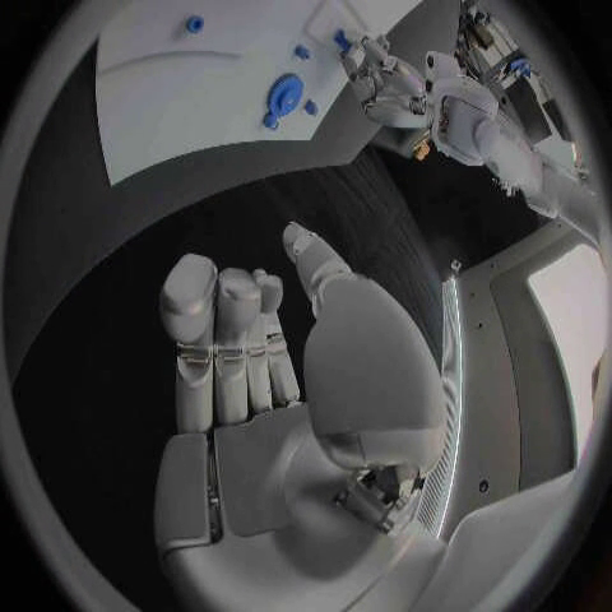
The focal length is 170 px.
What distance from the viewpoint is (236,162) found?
24.9cm

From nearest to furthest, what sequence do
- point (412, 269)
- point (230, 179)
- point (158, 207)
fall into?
1. point (158, 207)
2. point (230, 179)
3. point (412, 269)

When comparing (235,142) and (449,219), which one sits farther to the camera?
(449,219)

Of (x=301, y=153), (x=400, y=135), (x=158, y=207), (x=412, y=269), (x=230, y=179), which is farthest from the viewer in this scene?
(x=412, y=269)

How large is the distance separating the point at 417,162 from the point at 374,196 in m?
1.416

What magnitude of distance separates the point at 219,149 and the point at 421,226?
293.6 centimetres

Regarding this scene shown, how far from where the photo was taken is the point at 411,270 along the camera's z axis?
1473mm

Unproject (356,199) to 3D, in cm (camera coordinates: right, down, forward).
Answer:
(42.3, -64.3, 117.3)

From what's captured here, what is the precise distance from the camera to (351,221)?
3.493 feet

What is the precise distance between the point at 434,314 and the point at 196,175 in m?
2.212

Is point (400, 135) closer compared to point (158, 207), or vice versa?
point (158, 207)

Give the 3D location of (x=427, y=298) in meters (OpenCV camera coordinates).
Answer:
(1.397, -0.056, 1.589)

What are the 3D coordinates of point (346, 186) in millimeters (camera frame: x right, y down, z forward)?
(337, -702, 1133)

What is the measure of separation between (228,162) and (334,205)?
890 mm

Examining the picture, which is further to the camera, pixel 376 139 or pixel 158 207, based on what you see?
pixel 376 139

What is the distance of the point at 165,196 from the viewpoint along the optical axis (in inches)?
7.34

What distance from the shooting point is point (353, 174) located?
127.1cm

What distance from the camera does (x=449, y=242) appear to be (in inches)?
82.96

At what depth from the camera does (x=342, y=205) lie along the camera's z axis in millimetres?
1046

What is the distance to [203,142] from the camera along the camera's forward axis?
0.541 feet

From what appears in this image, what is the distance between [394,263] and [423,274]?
2.516 ft

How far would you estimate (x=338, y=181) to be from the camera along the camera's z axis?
43.00 inches

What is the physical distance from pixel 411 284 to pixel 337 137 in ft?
4.515
